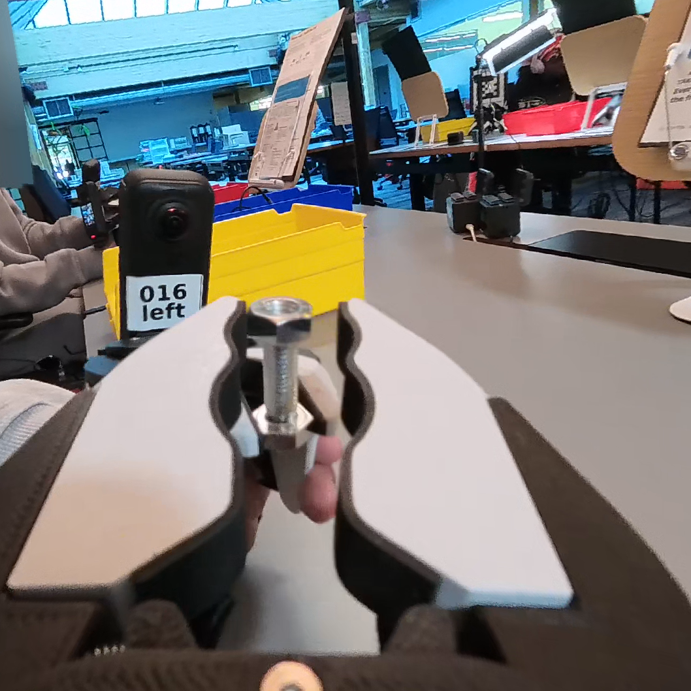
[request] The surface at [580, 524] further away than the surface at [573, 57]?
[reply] No.
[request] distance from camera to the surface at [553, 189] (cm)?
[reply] Approximately 254.0 cm.
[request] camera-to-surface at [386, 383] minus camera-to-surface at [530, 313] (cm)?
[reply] Approximately -43.6 cm.
